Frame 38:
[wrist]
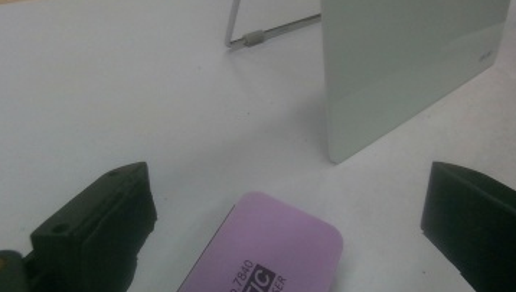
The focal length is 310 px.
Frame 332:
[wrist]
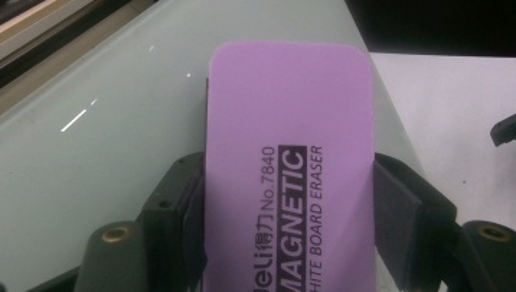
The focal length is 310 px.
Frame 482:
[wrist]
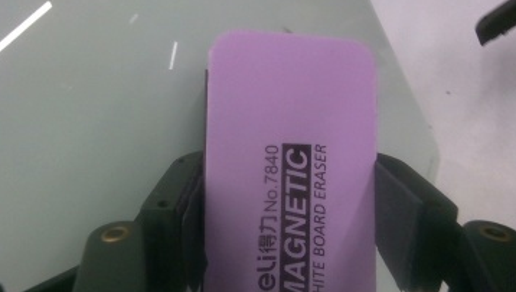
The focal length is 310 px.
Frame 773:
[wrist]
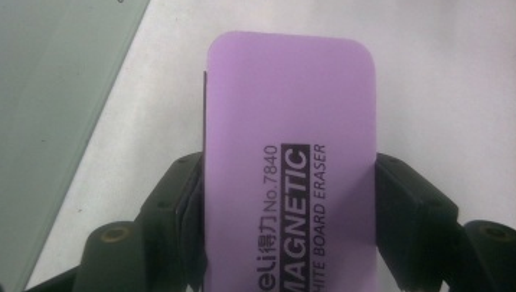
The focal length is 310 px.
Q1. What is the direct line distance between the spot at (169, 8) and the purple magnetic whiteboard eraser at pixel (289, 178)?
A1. 11 cm

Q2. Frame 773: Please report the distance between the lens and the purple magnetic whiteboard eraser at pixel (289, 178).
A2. 8 cm

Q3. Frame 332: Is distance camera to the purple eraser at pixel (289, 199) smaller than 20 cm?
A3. Yes

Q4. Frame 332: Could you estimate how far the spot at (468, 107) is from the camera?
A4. 40 cm

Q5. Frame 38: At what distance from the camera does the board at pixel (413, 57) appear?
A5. 20 cm

